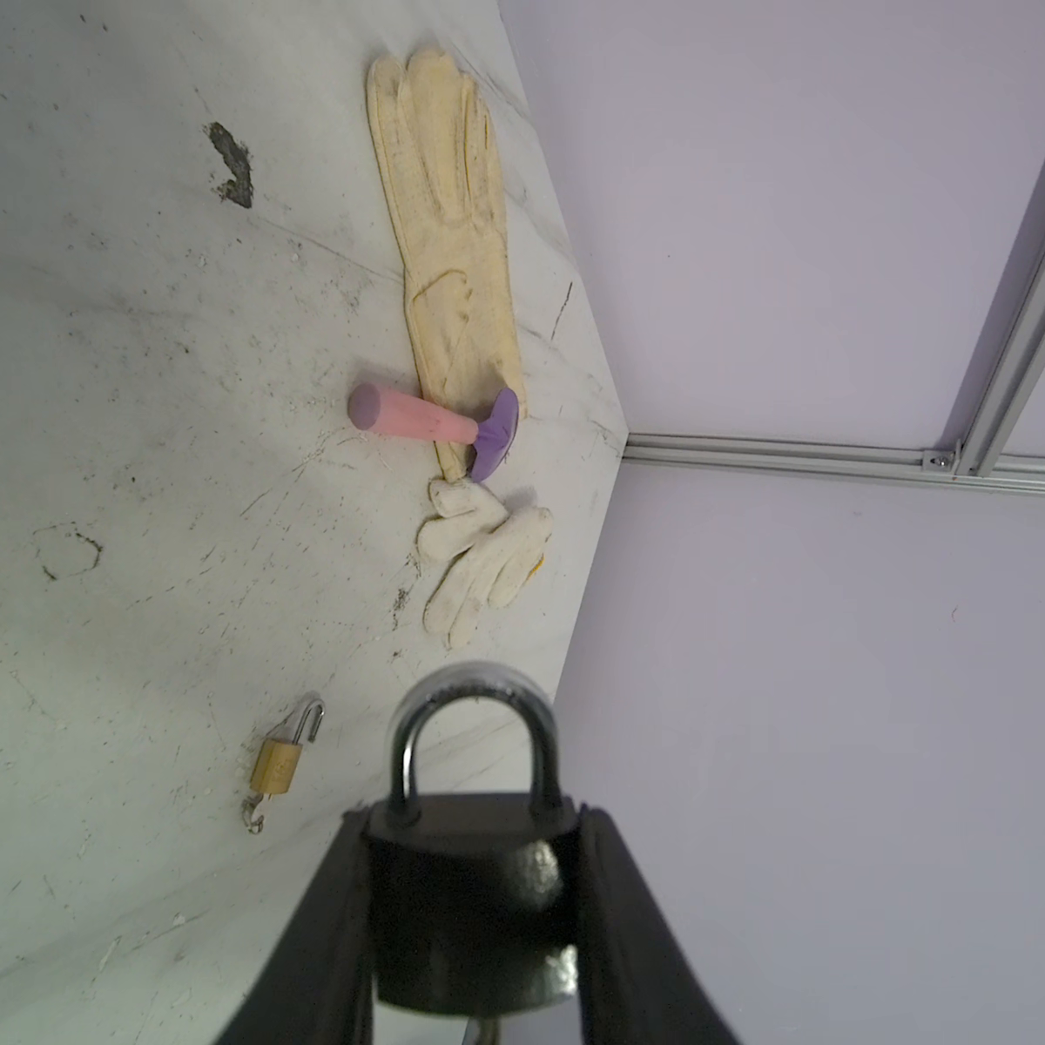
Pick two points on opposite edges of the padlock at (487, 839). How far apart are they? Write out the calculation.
True span ≈ 3.2 cm
Edge pixels: (367, 839), (576, 840)
Span in pixels = √((576 − 367)² + (840 − 839)²) = 209 px
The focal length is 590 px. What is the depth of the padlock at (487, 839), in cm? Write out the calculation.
Distance = focal length × true span ÷ span in pixels = 590 × 3.2 ÷ 209 = 9.0 cm
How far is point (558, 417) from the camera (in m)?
0.604
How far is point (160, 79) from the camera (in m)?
0.232
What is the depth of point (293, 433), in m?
0.309
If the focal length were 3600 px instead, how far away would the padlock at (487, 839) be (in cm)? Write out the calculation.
Distance = focal length × true span ÷ span in pixels = 3600 × 3.2 ÷ 209 = 55.1 cm
